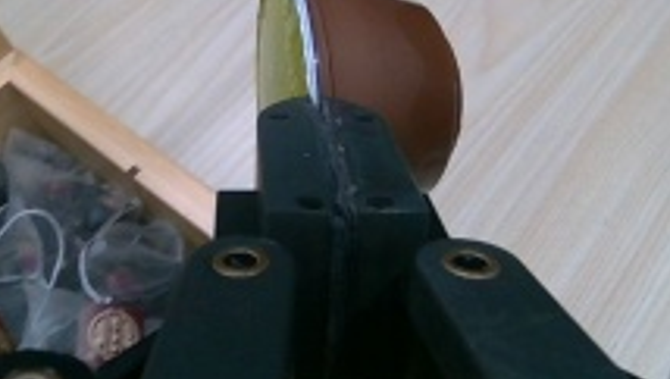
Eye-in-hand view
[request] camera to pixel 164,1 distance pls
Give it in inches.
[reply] It's 13.9 inches away.
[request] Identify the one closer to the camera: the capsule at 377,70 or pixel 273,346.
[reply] Pixel 273,346 is nearer the lens.
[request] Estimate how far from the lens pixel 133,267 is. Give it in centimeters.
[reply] The camera is 20.6 centimeters from pixel 133,267.
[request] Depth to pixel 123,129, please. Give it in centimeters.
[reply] 21.8 centimeters or so.
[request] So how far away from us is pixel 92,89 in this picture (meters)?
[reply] Around 0.323 meters.
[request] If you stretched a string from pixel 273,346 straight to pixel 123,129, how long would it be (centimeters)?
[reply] Somewhere around 17.2 centimeters.
